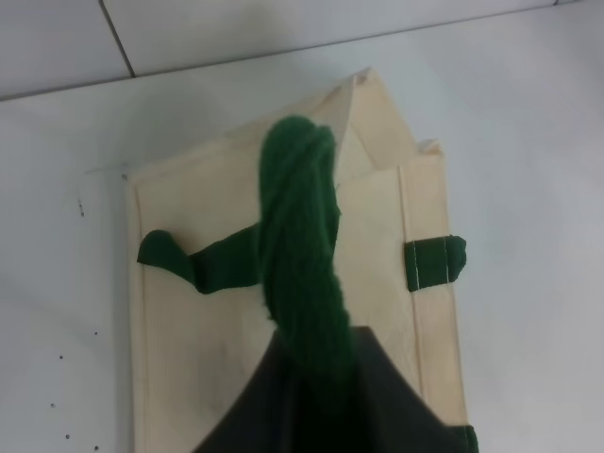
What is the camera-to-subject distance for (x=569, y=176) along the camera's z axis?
0.507 metres

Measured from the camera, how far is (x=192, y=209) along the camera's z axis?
1.550 feet

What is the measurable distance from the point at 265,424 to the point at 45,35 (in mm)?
424

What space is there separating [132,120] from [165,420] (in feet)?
0.814

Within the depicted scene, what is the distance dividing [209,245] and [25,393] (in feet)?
0.592

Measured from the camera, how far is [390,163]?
0.477 meters

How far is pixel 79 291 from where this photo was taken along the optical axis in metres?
0.461

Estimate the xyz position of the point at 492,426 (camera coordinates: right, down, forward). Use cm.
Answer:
(14.7, 15.5, 45.8)

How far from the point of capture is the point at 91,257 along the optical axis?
46.7 cm

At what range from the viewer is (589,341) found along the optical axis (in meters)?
0.478

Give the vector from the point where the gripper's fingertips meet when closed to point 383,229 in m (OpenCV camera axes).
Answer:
(0.059, -0.030, 0.341)

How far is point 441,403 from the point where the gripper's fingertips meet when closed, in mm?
354

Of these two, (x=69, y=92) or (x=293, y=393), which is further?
(x=69, y=92)

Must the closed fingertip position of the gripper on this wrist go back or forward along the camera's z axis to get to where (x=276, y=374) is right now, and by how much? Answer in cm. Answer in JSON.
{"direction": "back", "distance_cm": 2.5}

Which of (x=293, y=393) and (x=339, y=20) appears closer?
(x=293, y=393)

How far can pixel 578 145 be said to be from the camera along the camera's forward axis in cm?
51.4

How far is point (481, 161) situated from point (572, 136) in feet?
0.286

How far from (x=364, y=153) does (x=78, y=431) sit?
312 millimetres

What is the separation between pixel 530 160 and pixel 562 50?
0.114 metres

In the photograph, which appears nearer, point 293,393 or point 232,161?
point 293,393

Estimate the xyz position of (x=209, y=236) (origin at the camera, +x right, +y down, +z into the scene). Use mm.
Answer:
(-78, 5, 461)

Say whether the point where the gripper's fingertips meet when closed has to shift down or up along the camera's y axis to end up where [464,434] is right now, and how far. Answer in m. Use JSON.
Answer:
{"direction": "down", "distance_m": 0.129}

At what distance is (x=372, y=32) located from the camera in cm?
52.0

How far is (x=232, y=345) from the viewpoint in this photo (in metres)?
0.444

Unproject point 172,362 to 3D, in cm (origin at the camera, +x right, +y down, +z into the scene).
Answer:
(-10.5, 10.4, 45.0)
